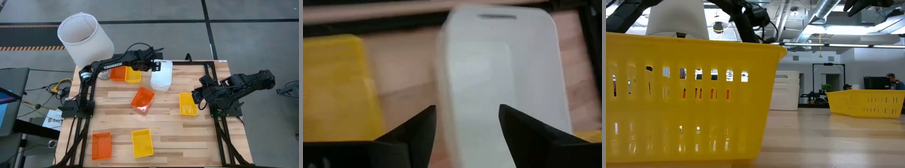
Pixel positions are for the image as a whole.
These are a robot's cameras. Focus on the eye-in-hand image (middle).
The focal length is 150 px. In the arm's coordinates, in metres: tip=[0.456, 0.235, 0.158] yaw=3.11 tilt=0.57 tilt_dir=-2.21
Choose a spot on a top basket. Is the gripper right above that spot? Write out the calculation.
Top basket: at (499, 84)
Spot straight below the gripper: (429, 106)
Gap right in the picture ~ 0.136 m
Gap up in the picture ~ 0.042 m
Picture right, in the arm's axes = (cos(yaw), sin(yaw)) = (cos(3.11), sin(3.11)) = (-1.000, 0.032)
Picture up, in the arm's axes = (-sin(yaw), cos(yaw)) = (-0.032, -1.000)
Move = gap right * picture right + gap up * picture up = 0.136 * (-1.000, 0.032) + 0.042 * (-0.032, -1.000) = (-0.137, -0.038) m
Goal = tip + move = (0.456, 0.235) + (-0.137, -0.038) = (0.319, 0.197) m
Distance to move = sqrt((-0.137)**2 + (-0.038)**2) = 0.142 m
Lined up (within 0.02 m)? 0.142 >= 0.02, so no
